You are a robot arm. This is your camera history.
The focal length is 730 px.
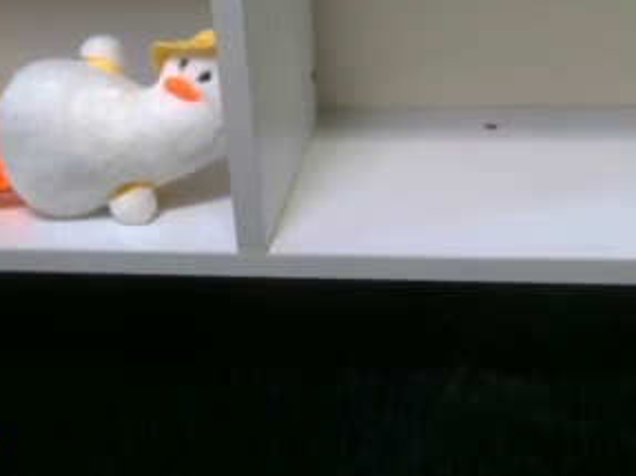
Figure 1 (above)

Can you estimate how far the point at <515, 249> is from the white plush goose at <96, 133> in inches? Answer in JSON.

{"estimate_in": 7.7}

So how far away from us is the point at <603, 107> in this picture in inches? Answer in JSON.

{"estimate_in": 18.7}

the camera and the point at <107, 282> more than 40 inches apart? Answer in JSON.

{"estimate": false}

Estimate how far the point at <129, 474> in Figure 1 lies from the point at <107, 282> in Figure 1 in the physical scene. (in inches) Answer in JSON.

{"estimate_in": 6.8}

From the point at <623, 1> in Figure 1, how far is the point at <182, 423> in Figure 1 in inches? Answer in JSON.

{"estimate_in": 14.2}

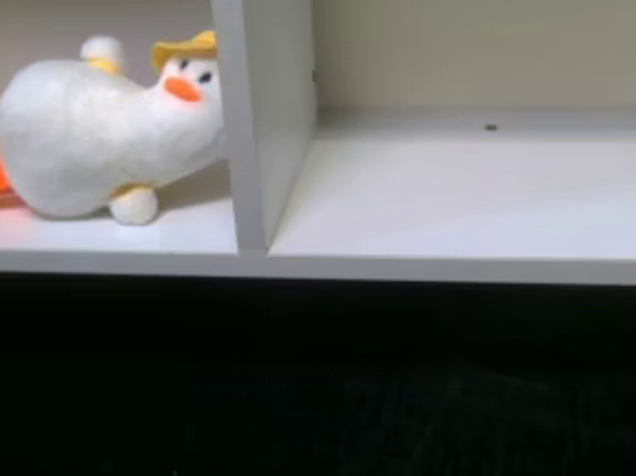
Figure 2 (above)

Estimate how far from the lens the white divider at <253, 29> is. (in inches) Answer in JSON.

{"estimate_in": 11.6}

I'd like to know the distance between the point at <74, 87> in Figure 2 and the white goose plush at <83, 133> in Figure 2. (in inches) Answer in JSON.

{"estimate_in": 0.9}

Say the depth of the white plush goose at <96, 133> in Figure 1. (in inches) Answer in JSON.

{"estimate_in": 13.1}

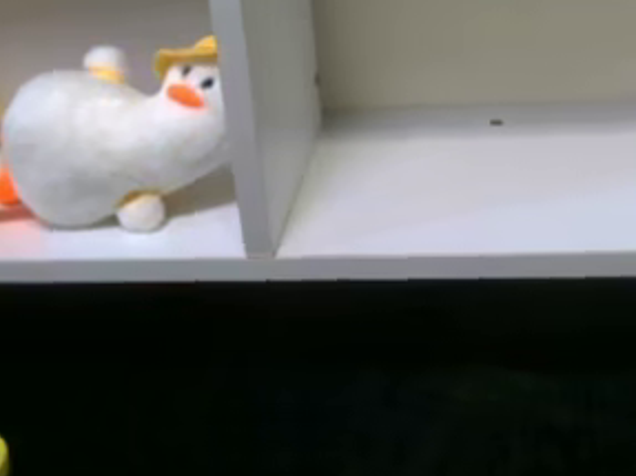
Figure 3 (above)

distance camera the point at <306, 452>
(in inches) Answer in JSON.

{"estimate_in": 13.4}

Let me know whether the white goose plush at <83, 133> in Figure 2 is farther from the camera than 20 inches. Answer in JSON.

{"estimate": false}

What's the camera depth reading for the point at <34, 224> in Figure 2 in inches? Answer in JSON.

{"estimate_in": 14.1}

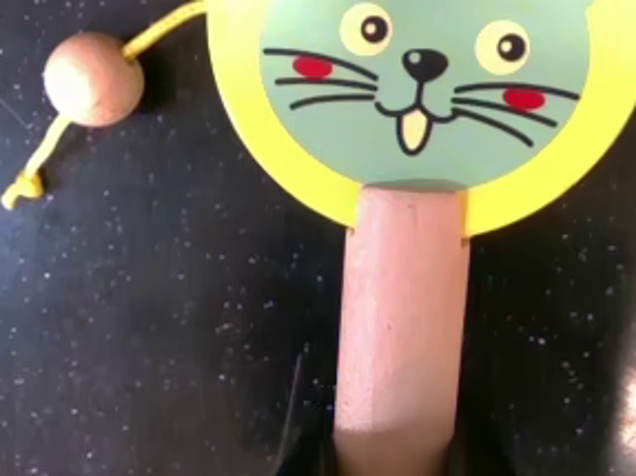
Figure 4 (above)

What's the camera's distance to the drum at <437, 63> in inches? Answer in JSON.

{"estimate_in": 3.0}

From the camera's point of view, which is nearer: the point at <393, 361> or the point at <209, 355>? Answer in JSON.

{"estimate": "point at <393, 361>"}

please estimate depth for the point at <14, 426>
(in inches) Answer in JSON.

{"estimate_in": 4.4}

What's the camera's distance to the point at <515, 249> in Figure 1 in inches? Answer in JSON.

{"estimate_in": 12.5}

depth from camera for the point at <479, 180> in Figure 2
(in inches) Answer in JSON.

{"estimate_in": 15.0}

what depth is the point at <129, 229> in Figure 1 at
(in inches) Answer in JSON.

{"estimate_in": 13.7}

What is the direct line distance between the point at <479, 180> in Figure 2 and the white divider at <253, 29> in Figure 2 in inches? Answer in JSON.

{"estimate_in": 6.0}

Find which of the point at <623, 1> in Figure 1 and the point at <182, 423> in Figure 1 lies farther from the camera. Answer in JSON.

{"estimate": "point at <623, 1> in Figure 1"}

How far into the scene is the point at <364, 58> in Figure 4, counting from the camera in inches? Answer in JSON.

{"estimate_in": 3.0}

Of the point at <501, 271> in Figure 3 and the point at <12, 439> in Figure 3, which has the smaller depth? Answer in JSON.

{"estimate": "point at <501, 271> in Figure 3"}

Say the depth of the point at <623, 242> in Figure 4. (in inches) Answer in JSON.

{"estimate_in": 3.6}

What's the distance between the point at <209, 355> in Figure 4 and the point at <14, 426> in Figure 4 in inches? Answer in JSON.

{"estimate_in": 1.3}

